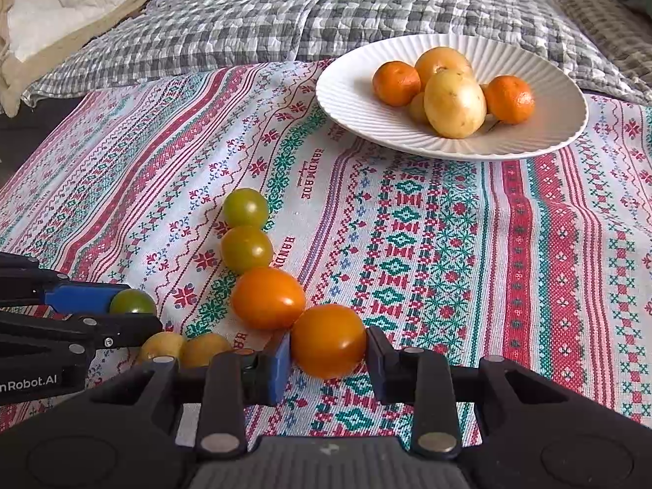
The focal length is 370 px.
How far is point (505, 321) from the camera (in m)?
0.164
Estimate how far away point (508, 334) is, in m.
0.159
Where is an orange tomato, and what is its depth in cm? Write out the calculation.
Position in the image: (269, 298)
Edges: (246, 324), (287, 273)
Apparent span = sqrt((287 - 246)**2 + (324 - 273)**2) = 65 px
Actual span ~ 3.3 cm
Depth = focal length * actual span / apparent span = 370 * 3.3 / 65 = 18.8 cm
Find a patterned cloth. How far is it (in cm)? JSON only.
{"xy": [571, 263], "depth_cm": 17.4}
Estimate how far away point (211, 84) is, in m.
0.378
